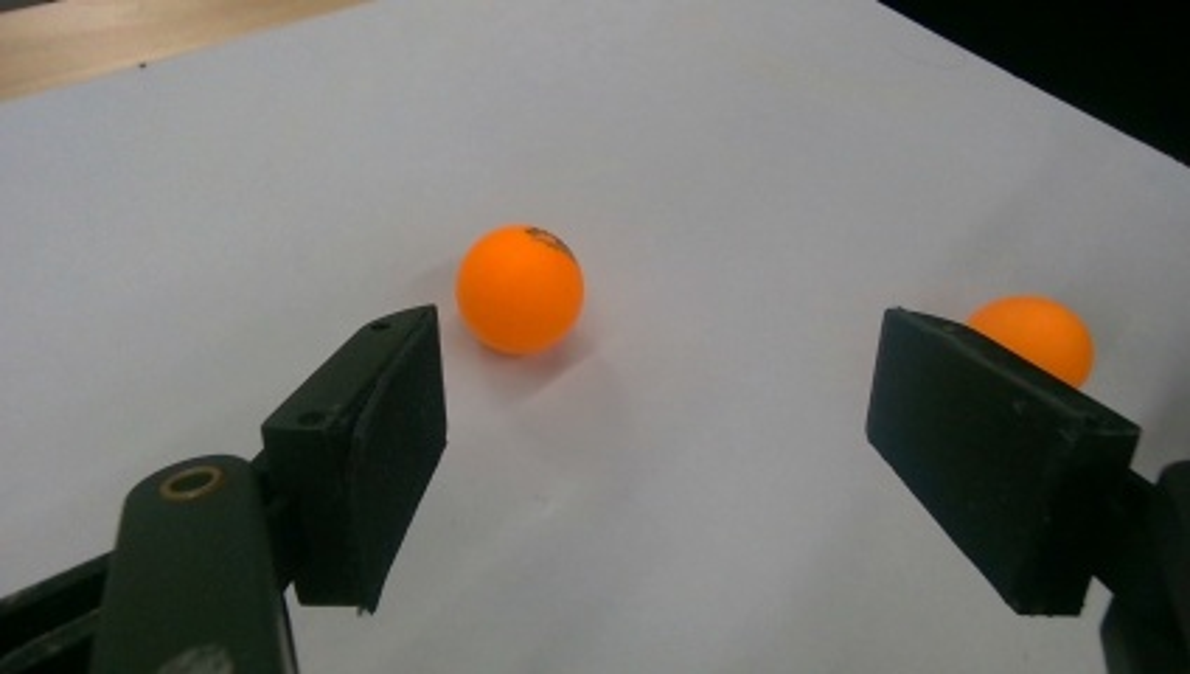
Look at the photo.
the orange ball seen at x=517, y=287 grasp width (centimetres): 4
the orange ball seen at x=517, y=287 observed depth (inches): 7
